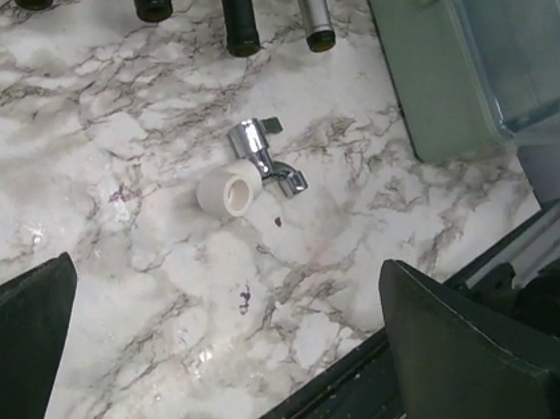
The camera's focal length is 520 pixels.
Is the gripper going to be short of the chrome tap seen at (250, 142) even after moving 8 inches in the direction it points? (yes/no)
Yes
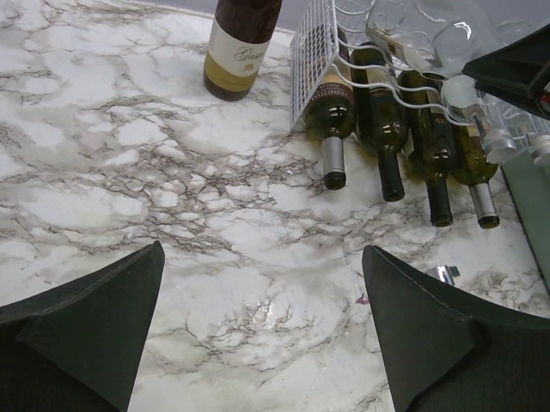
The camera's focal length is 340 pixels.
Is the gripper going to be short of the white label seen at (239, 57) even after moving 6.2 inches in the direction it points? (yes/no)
Yes
